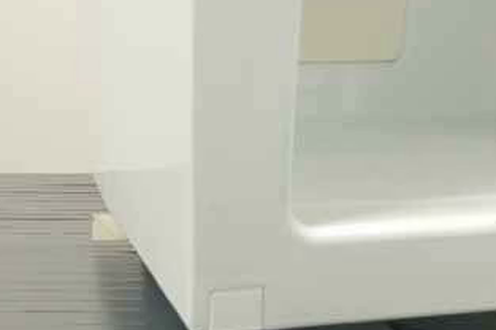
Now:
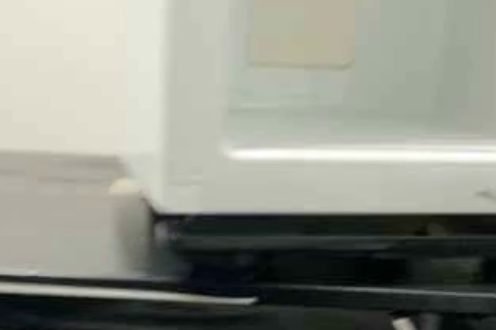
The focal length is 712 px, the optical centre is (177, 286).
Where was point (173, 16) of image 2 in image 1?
[210, 23]
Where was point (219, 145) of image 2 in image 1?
[284, 223]
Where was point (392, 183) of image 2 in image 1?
out of view
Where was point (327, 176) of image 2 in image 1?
[453, 259]
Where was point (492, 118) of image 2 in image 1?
out of view
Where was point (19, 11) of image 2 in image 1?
out of view
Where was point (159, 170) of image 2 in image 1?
[191, 268]
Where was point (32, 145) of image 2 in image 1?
out of view
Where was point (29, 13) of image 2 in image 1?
out of view
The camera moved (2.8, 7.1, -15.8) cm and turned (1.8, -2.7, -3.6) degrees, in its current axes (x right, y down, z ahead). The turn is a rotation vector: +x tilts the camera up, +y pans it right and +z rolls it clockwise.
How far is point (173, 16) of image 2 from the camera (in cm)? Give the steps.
Match in image 1: (210, 23)
Lens distortion: small
With the camera's turn undone = (210, 23) rotated by (-1.8, 2.7, 3.6) degrees = (259, 51)
Shift in x = 259 - 173 = 86 px
Pixels from centre = 259 - 177 = 82 px
Depth = (focal length * move right - pixels from centre * move ahead) / shift = (712 * 2.8 - 82 * (-15.8)) / 86 = (1993.6 - (-1295.6)) / 86 = 3289.2 / 86 = 38.2 cm
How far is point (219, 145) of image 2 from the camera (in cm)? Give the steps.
Match in image 1: (284, 223)
Lens distortion: small
With the camera's turn undone = (284, 223) rotated by (-1.8, 2.7, 3.6) degrees = (321, 253)
Shift in y = 253 - 145 = 108 px
Pixels from centre = 253 - 286 = -33 px
Depth = (focal length * move down - pixels from centre * move ahead) / shift = (712 * 7.1 - (-33) * (-15.8)) / 108 = (5055.2 - 521.4) / 108 = 4533.8 / 108 = 42.0 cm
